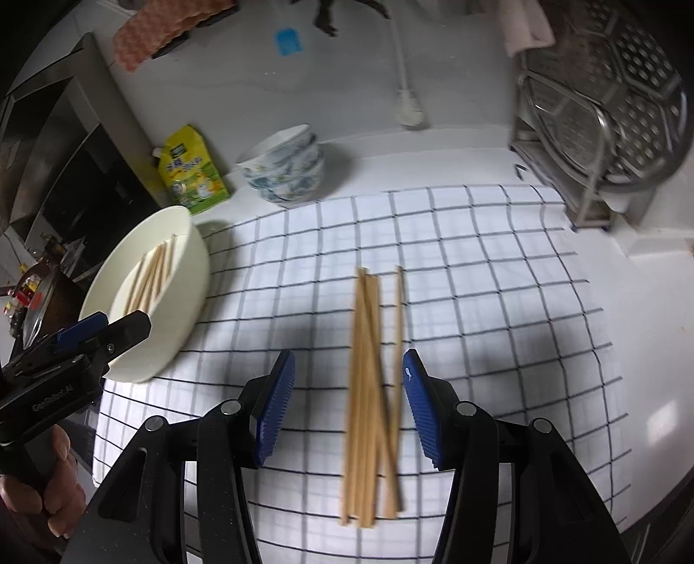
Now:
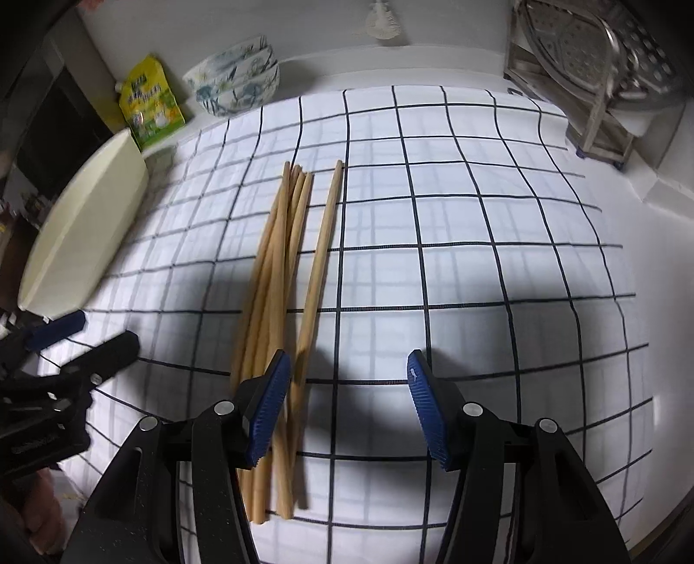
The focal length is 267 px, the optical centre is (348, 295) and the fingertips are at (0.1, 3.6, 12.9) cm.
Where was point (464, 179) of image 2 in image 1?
[488, 279]
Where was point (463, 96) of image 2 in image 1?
[483, 196]
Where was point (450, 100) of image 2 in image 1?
[473, 201]
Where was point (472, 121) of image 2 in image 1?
[491, 220]
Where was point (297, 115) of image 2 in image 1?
[352, 214]
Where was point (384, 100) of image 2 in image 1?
[423, 204]
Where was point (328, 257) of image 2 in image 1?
[403, 346]
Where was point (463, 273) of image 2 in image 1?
[490, 351]
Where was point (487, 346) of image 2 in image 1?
[507, 398]
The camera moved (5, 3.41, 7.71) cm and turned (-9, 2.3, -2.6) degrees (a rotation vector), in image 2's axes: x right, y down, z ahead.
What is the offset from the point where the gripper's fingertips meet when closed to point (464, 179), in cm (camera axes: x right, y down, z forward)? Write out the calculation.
Match in image 1: (488, 279)
Lens distortion: too large to triangulate
Depth by eye ≈ 16.8 cm
Right of the camera ≈ 8.4 cm
Down from the camera ≈ -8.4 cm
From the fingertips = (right, down, depth) - fingertips = (8.4, -8.4, 16.8) - (0.1, 3.6, 12.9) = (8.3, -12.0, 3.9) cm
Between the fingers? no
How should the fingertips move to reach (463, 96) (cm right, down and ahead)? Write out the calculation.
Match in image 1: (483, 196)
Lens distortion: too large to triangulate
Depth by eye ≈ 17.7 cm
Right of the camera ≈ 10.5 cm
Down from the camera ≈ -18.3 cm
From the fingertips = (right, down, depth) - fingertips = (10.5, -18.3, 17.7) - (0.1, 3.6, 12.9) = (10.4, -21.9, 4.8) cm
Between the fingers? no
